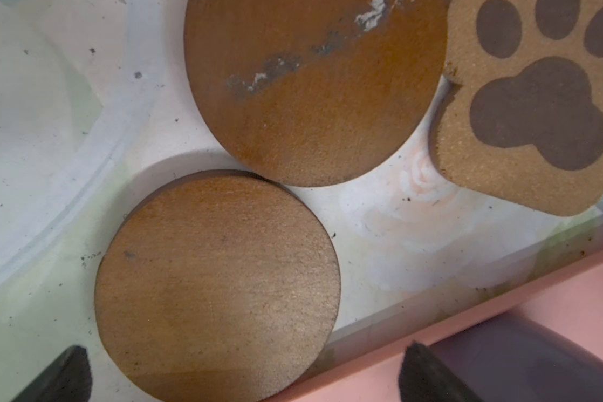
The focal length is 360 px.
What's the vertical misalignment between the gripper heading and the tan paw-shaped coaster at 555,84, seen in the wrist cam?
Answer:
Just 4 cm up.
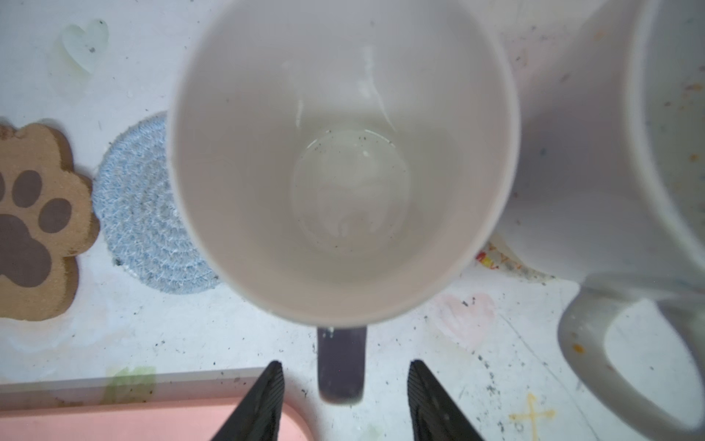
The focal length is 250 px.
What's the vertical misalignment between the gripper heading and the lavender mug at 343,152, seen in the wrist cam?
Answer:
Just 6 cm up.
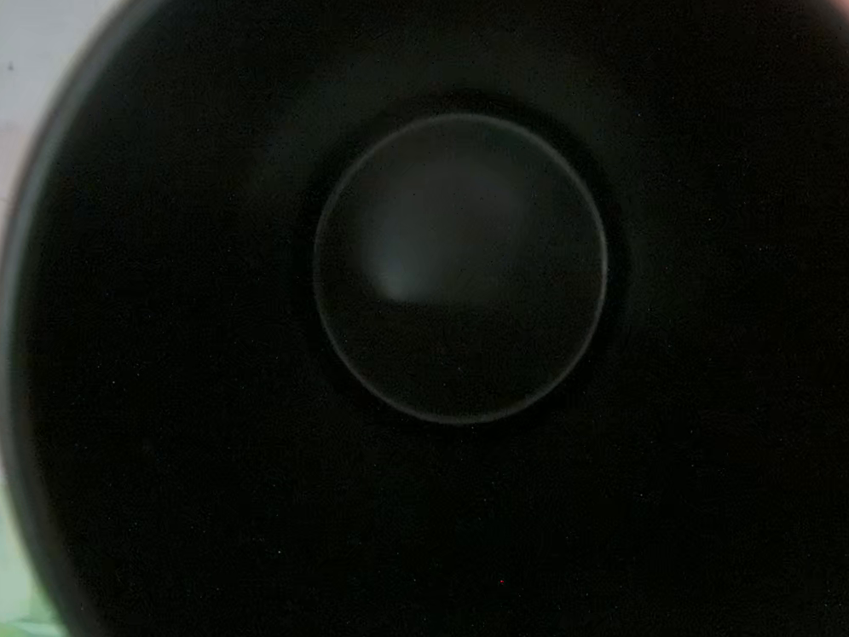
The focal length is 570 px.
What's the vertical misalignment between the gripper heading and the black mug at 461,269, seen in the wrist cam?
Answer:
Just 4 cm up.
